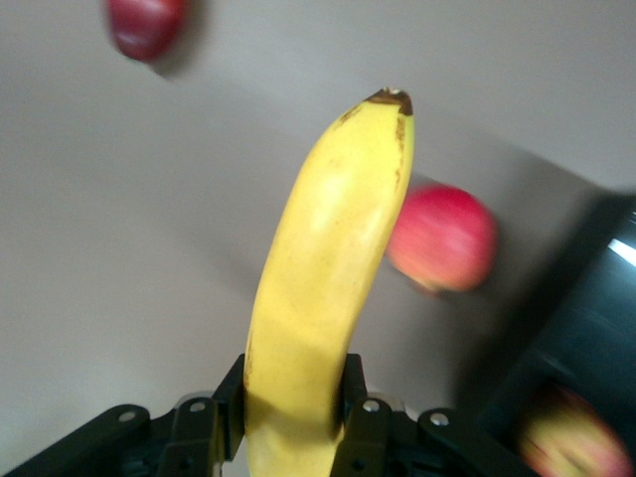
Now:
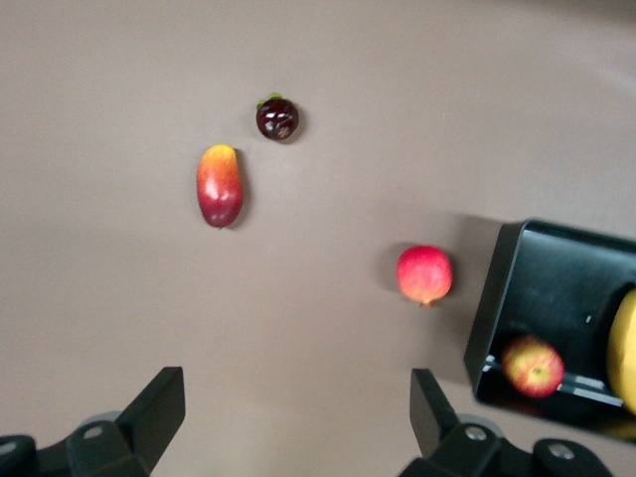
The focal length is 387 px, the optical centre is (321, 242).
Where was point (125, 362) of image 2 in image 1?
out of view
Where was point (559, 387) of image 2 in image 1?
out of view
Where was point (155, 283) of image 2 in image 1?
[38, 129]
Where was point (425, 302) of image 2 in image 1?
[427, 287]
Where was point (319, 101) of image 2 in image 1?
out of view
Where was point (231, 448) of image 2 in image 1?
[94, 390]
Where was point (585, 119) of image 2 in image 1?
out of view
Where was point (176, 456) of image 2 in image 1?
[26, 375]
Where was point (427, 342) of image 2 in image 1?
[407, 347]
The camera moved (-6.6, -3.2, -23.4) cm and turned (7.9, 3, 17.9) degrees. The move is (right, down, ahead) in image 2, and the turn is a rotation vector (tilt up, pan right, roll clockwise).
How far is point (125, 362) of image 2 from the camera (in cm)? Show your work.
In image 1: out of view, so can't triangulate
Estimated depth ≈ 65.7 cm
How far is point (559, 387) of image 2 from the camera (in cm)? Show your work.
In image 1: out of view, so can't triangulate
Estimated depth ≈ 56.5 cm
